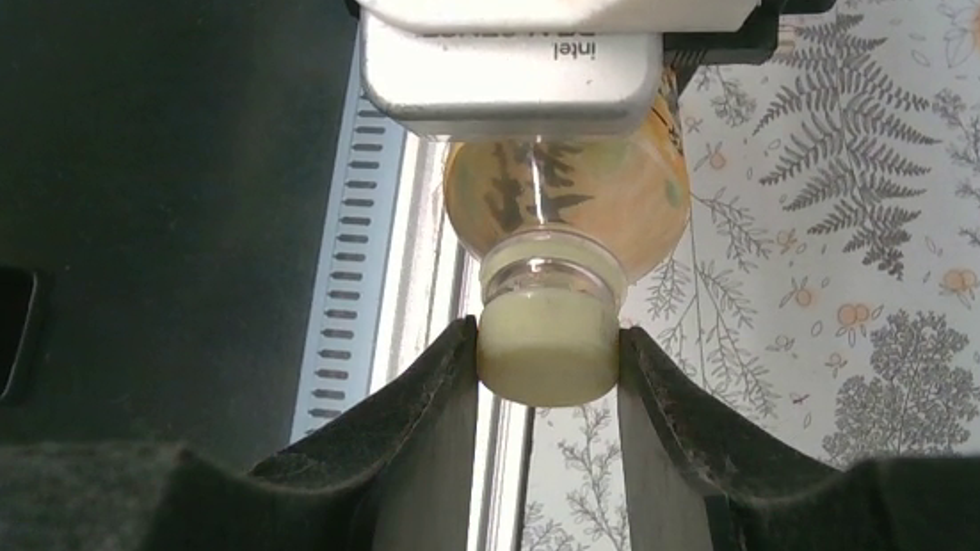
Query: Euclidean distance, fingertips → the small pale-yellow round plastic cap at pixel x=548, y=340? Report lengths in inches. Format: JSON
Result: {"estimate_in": 0.4}
